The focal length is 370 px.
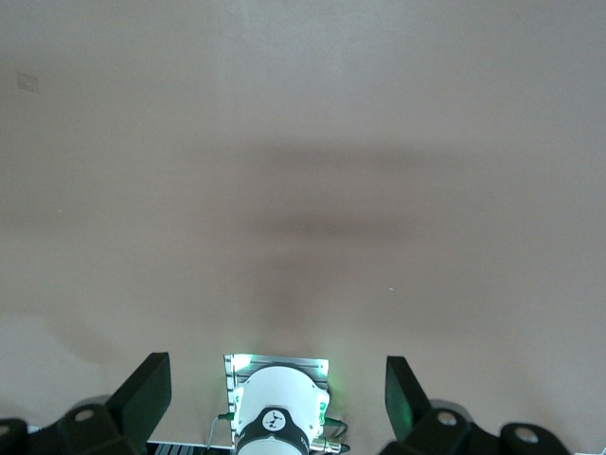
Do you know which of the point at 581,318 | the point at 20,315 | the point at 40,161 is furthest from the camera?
the point at 20,315

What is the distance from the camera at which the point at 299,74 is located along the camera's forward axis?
0.488 meters

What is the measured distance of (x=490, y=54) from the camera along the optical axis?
0.465m

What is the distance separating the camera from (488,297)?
0.606 meters

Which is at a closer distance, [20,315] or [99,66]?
[99,66]

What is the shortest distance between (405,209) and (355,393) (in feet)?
1.268

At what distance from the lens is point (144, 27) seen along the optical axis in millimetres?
476

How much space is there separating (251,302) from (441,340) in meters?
0.343

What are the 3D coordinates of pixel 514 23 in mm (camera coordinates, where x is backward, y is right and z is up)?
(-450, 259, 255)

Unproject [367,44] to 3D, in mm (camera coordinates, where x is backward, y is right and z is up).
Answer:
(-468, 80, 238)

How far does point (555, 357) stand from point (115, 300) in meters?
0.795

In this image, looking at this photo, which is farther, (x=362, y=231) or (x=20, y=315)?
(x=20, y=315)

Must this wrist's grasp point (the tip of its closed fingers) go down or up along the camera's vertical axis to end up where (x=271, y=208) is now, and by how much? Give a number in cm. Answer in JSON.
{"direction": "up", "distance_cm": 9.2}

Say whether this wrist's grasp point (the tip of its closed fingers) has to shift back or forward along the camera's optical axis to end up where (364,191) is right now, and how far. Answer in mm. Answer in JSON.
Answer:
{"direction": "forward", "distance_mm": 383}

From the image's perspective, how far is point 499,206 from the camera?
0.543 meters

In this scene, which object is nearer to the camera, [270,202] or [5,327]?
[270,202]

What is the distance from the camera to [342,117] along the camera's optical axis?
50.6cm

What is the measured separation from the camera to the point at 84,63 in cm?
49.9

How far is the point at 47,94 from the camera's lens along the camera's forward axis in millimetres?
518

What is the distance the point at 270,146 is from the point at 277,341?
1.163ft

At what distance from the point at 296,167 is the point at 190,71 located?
0.194 meters

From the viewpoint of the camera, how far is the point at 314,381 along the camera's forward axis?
27.83 inches

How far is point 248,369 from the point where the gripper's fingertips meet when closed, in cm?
58.4

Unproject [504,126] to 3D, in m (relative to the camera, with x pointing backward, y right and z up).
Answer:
(-0.499, 0.272, 0.140)

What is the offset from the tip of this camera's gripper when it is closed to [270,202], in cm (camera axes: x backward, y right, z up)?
(-39.9, -4.3, 10.0)

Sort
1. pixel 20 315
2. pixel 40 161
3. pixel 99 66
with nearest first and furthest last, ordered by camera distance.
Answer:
pixel 99 66, pixel 40 161, pixel 20 315

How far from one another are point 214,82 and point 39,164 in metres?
0.310
